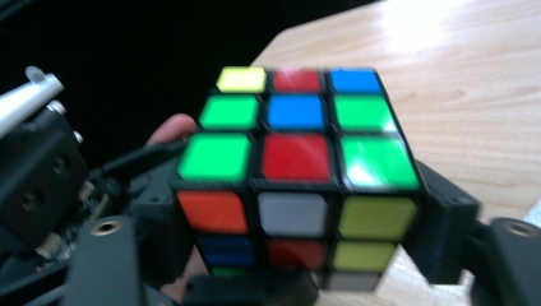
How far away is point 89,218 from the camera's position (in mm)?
119

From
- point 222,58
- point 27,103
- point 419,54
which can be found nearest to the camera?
point 27,103

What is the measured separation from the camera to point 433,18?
0.355 m

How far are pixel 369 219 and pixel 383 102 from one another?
3.6 centimetres

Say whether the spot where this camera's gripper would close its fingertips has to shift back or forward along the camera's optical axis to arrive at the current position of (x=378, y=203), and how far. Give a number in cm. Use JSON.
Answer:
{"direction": "back", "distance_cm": 3.7}

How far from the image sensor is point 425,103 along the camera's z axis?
0.265 m

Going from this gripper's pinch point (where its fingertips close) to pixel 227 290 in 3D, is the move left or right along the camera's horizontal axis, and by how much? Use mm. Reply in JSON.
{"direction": "left", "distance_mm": 22}

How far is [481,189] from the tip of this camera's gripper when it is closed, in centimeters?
15.6

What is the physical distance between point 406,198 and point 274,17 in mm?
1532

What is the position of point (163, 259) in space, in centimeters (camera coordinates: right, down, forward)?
(-2.8, 2.8, 7.2)

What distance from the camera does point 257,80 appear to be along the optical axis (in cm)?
9.5

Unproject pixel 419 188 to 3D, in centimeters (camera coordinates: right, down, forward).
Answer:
(3.4, 0.8, 6.4)

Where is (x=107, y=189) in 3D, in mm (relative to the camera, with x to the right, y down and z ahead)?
(-77, 17, 131)

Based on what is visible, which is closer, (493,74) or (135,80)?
(493,74)

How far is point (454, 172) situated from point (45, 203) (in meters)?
0.245

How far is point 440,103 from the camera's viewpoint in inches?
10.05

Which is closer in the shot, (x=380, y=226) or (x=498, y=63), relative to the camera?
(x=380, y=226)

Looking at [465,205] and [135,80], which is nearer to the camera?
[465,205]

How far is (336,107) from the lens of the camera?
0.268 feet

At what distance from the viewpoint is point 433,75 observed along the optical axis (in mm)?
285

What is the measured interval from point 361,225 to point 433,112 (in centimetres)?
23.0

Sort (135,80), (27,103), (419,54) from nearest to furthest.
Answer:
1. (27,103)
2. (419,54)
3. (135,80)

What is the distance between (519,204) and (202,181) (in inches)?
7.94

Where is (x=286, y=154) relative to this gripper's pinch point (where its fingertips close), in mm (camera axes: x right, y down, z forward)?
(-5, -6, -42)

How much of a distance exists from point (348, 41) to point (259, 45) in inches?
39.73

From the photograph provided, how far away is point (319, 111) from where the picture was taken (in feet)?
0.266

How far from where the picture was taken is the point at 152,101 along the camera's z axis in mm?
1011
